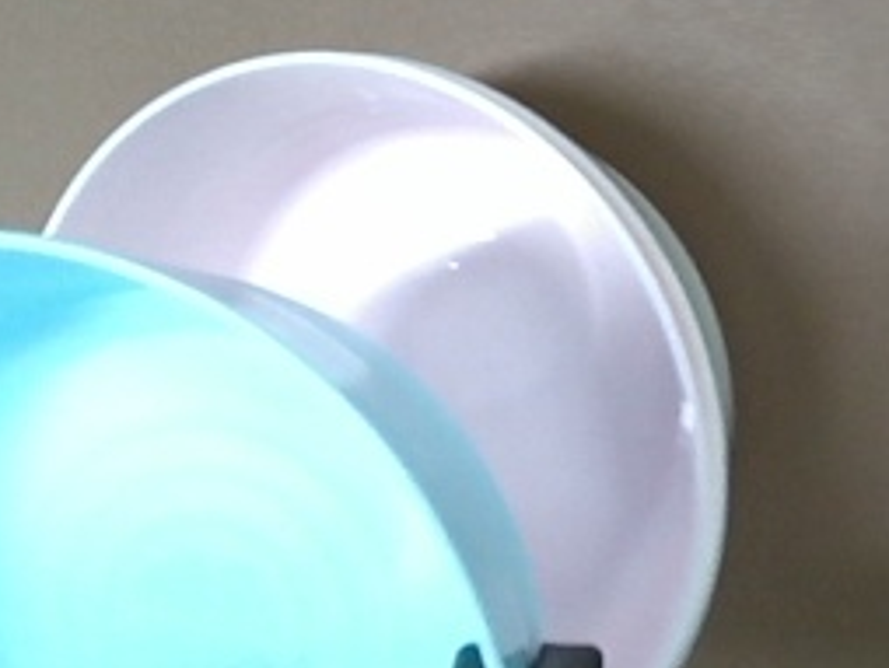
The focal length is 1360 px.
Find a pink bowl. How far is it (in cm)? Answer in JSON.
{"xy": [512, 340], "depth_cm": 24.7}
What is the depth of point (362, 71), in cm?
22.7
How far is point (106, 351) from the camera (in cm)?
18.4
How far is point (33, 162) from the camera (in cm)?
29.0
